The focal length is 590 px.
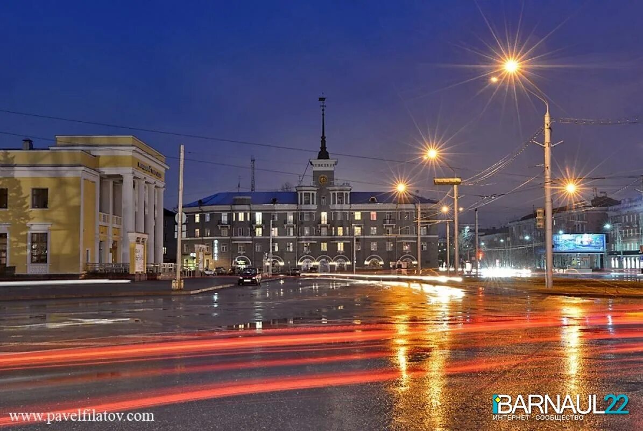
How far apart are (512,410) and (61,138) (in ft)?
217

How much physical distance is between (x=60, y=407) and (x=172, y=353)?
424 cm

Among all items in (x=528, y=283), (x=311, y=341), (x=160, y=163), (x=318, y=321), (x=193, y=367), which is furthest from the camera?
(x=160, y=163)

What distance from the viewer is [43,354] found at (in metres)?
11.4

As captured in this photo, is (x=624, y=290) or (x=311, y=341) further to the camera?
(x=624, y=290)

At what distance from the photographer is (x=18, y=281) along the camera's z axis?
46469 millimetres

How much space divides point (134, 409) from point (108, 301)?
77.6ft

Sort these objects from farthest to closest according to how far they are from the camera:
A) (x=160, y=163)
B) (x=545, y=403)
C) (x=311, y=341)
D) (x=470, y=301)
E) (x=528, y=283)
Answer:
(x=160, y=163) → (x=528, y=283) → (x=470, y=301) → (x=311, y=341) → (x=545, y=403)

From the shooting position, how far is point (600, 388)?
26.4ft

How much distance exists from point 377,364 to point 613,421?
4.17 metres

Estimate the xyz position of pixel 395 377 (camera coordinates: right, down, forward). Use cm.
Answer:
(112, 244, 884)

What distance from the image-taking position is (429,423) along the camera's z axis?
639cm

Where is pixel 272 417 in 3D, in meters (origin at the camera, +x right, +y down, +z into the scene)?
(-0.56, 2.30, 6.66)

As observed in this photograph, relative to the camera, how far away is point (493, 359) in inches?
415

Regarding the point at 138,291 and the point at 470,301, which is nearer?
the point at 470,301

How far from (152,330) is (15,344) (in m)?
3.50

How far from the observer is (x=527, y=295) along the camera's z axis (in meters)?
32.8

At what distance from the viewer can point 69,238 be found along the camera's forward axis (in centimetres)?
5697

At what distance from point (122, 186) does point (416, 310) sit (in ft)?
166

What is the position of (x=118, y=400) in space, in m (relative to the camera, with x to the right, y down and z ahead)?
(-2.61, 2.37, 7.53)

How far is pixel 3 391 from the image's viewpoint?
8148 mm

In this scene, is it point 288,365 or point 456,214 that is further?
point 456,214

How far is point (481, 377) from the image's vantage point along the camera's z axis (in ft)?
29.1
